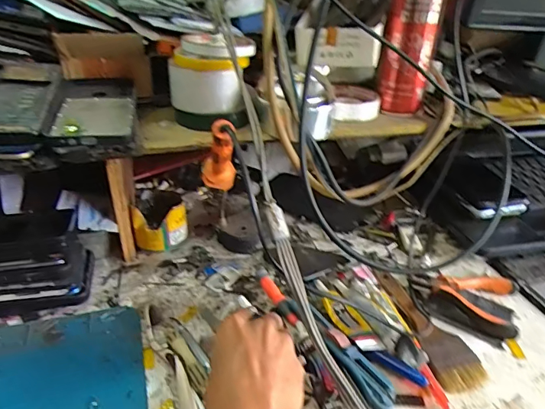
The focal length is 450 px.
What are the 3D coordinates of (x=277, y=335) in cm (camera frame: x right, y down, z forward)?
(0.3, 9.8, 33.7)

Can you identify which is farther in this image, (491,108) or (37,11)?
(491,108)

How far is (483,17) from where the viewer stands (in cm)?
61.4

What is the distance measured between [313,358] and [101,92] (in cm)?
38.7

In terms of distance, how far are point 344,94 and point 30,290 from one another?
44.8 centimetres

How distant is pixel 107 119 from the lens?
18.95 inches

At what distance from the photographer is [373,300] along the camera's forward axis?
0.449 m

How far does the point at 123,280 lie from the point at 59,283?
7.9cm

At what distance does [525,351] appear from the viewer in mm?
429

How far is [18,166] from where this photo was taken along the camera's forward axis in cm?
44.3

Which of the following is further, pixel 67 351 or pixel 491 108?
pixel 491 108

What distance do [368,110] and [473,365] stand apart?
31.9 cm

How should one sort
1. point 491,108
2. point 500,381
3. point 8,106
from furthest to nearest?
point 491,108
point 8,106
point 500,381

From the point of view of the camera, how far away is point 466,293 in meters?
0.493

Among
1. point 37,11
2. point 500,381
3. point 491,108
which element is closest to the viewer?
point 500,381

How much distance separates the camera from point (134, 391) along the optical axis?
1.264ft

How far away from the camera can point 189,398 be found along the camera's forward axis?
1.182 feet

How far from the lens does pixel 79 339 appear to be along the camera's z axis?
0.442m

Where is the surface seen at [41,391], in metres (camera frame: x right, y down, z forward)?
(-0.196, 0.158, 0.385)

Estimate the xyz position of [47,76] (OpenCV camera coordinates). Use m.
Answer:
(-0.243, -0.138, 0.496)

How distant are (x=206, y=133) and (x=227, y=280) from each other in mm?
169

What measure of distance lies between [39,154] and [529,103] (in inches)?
24.04

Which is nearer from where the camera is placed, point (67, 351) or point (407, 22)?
point (67, 351)
